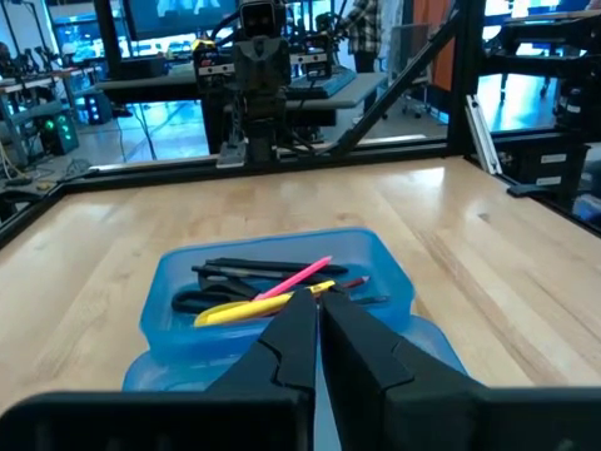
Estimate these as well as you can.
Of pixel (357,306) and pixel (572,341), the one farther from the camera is pixel (572,341).
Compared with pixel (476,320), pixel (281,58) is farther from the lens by 182 millimetres.
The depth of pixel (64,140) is 4276 millimetres.
